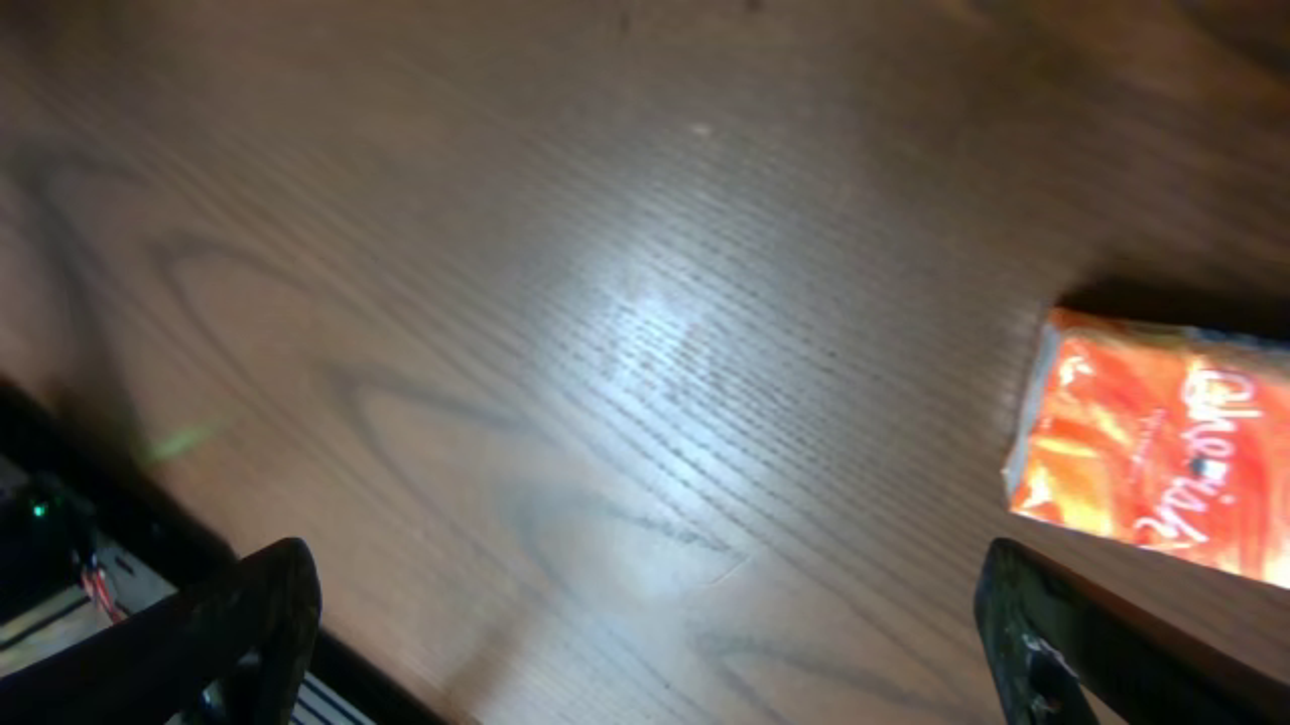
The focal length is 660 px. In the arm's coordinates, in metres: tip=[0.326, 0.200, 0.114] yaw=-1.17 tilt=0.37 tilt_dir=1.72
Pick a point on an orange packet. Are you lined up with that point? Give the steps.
Orange packet: pixel (1149, 462)
Where the gripper would land: (780, 346)
Gap right in the image ≈ 0.091 m
Gap up in the image ≈ -0.008 m
Image right, in the arm's axes = (cos(yaw), sin(yaw)) = (cos(-1.17), sin(-1.17)) = (0.390, -0.921)
Image up, in the arm's axes = (-sin(yaw), cos(yaw)) = (0.921, 0.390)
Move = gap right * image right + gap up * image up = 0.091 * (0.390, -0.921) + (-0.008) * (0.921, 0.390) = (0.028, -0.087) m
Target = tip + move = (0.326, 0.200) + (0.028, -0.087) = (0.354, 0.113) m
Length of the move = sqrt(0.028^2 + (-0.087)^2) = 0.091 m
Lined up (within 0.02 m)? 0.091 >= 0.02, so no
